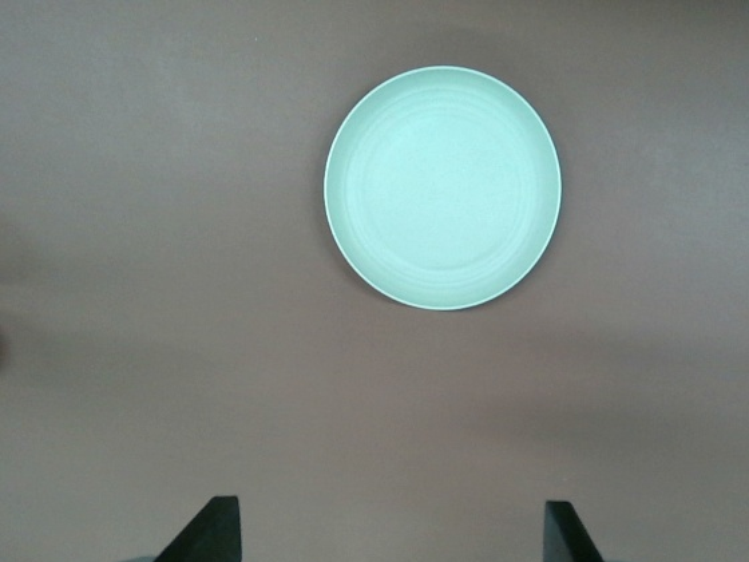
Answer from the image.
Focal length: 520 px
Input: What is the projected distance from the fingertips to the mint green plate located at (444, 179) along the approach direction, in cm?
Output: ~36.6 cm
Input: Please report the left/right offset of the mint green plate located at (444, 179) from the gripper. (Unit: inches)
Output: 1.1 in right
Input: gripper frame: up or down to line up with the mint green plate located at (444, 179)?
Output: up
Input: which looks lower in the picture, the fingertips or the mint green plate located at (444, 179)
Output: the fingertips
